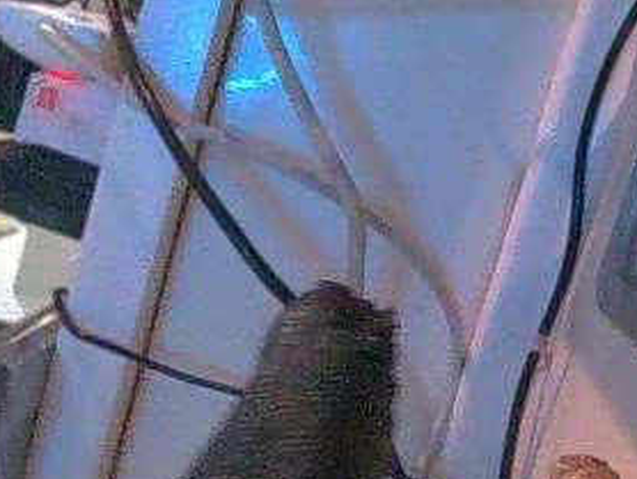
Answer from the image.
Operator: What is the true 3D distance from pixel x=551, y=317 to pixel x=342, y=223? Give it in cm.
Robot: 11.5 cm
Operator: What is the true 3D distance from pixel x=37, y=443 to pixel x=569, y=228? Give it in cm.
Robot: 28.6 cm
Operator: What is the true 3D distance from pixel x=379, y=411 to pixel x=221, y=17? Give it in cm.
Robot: 38.1 cm
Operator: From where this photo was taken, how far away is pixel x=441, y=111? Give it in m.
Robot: 0.459 m
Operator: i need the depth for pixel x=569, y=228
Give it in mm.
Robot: 462 mm
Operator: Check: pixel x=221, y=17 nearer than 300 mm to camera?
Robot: no
